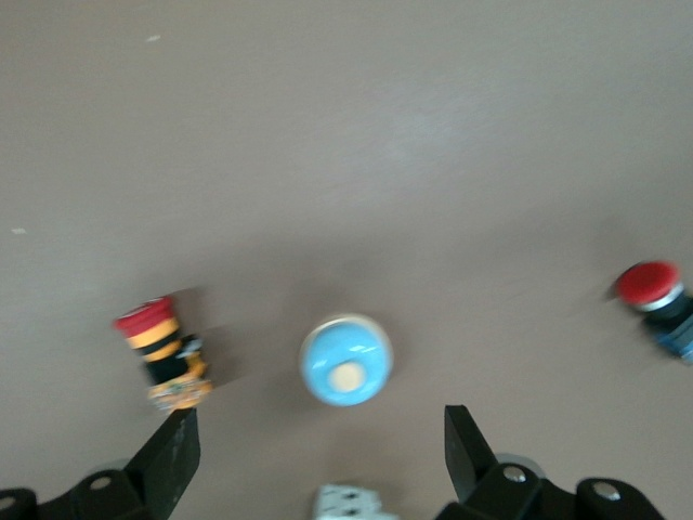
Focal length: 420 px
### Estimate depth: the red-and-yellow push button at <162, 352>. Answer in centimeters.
28.5 centimeters

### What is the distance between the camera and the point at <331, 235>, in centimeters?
30.5 centimeters

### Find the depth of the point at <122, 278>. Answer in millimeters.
304 millimeters

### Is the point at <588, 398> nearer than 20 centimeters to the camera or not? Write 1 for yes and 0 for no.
0

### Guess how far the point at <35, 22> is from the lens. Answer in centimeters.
27.8 centimeters

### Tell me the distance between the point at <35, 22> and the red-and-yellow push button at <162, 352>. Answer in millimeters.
237 millimeters

